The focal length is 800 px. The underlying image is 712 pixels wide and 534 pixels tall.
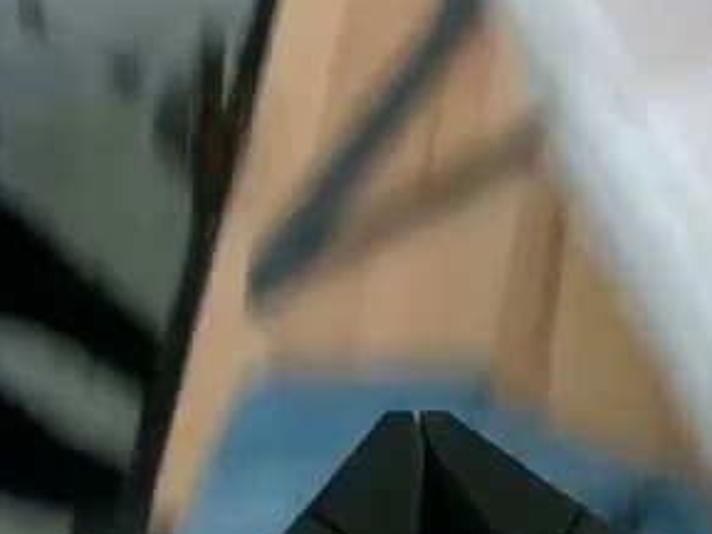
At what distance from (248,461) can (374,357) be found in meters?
0.086

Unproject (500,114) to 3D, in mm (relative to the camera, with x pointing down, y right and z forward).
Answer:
(-79, 75, 423)

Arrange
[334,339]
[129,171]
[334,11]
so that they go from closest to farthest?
[334,339]
[334,11]
[129,171]

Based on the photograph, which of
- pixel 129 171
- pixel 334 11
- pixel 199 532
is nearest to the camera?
pixel 199 532

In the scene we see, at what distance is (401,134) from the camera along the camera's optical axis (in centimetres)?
43.7

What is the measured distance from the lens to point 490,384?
34.9 cm

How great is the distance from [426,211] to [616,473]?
163 millimetres

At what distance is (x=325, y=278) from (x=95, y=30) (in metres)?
1.682

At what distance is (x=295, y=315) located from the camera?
41.0 cm

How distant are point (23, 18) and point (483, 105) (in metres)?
1.880

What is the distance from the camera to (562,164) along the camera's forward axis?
39.1 cm

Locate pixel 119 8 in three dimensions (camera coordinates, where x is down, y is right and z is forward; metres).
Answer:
(-0.606, -0.557, 1.888)

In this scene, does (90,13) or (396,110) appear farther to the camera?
(90,13)

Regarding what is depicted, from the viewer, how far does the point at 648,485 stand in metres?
0.300

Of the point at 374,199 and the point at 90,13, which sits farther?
the point at 90,13

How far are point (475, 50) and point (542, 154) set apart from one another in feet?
0.261

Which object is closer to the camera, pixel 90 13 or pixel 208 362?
pixel 208 362

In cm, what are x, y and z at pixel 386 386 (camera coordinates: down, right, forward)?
(5.3, 1.3, 35.2)

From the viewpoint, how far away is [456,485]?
0.081 metres

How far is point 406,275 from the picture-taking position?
1.308 feet

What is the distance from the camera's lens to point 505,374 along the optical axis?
0.351 metres

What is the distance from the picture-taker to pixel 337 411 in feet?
1.108

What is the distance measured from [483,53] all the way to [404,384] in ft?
0.644
